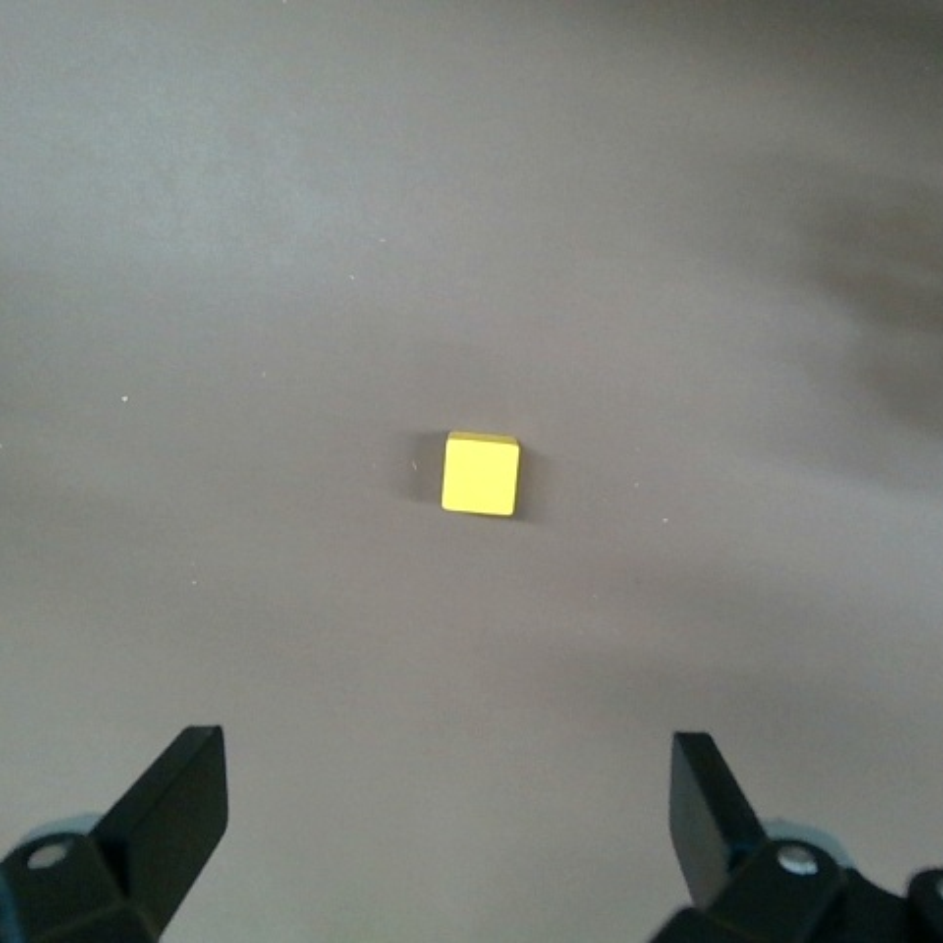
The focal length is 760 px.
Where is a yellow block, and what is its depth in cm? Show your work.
Position in the image: (482, 462)
Opposite edges: (477, 514), (484, 435)
Size in the image = sqrt((484 - 477)^2 + (514 - 435)^2) = 79 px
Physical size: about 5.4 cm
Depth = focal length * physical size / size in the image = 760 * 5.4 / 79 = 51.9 cm
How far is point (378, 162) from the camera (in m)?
0.532
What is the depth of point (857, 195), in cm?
53.7
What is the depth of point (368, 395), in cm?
55.9
